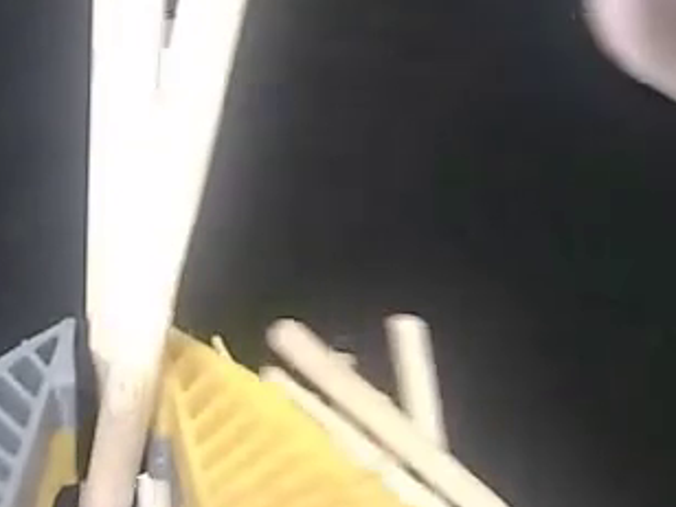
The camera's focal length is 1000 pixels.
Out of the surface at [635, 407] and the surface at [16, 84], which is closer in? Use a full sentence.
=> Measured from the camera, the closer of the surface at [635, 407] and the surface at [16, 84] is the surface at [16, 84].
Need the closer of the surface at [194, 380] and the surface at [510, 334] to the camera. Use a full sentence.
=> The surface at [194, 380] and the surface at [510, 334] differ in depth, and the closer of them is the surface at [194, 380].
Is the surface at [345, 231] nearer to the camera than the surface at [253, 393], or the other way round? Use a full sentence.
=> Of the two, the surface at [253, 393] and the surface at [345, 231], the one nearest the camera is the surface at [253, 393].
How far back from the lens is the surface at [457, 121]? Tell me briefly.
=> The surface at [457, 121] sits 169 mm from the camera.
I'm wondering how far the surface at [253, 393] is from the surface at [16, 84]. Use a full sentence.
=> distance from the surface at [16, 84] to the surface at [253, 393] is roughly 66 mm
